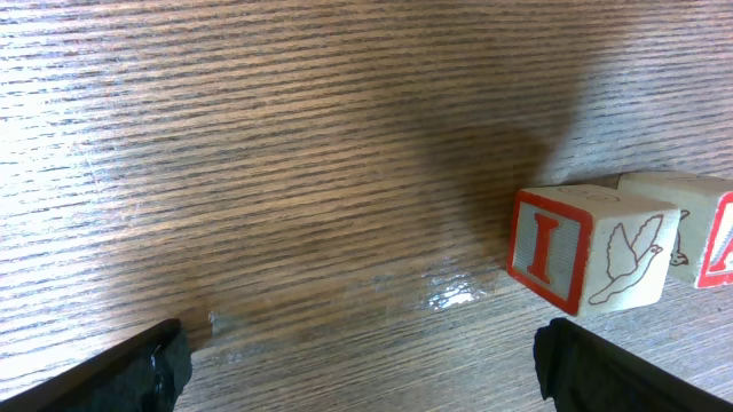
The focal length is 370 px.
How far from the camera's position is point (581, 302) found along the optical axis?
0.10 meters

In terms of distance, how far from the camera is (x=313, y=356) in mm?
111

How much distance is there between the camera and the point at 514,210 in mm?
117

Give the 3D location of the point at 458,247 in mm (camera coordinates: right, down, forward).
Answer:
(28, 13, 116)

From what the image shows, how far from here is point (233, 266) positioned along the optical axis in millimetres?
97

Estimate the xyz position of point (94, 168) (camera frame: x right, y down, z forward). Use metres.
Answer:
(-0.061, -0.009, 0.082)

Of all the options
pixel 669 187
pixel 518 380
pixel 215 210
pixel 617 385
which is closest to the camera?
pixel 617 385

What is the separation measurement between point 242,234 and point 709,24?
0.16 meters

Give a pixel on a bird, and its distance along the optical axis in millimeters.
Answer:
(584,252), 93 millimeters

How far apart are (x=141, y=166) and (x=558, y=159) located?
0.12 m

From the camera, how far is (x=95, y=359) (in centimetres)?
6.9

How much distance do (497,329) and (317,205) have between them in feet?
0.26

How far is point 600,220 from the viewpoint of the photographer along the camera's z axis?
3.57 inches

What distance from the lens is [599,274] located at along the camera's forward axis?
9.5 cm

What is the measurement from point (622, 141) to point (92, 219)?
15.7 cm

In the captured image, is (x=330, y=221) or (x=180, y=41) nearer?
(x=180, y=41)

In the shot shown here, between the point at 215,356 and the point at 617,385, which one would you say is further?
the point at 215,356

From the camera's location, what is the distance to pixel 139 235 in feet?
0.29
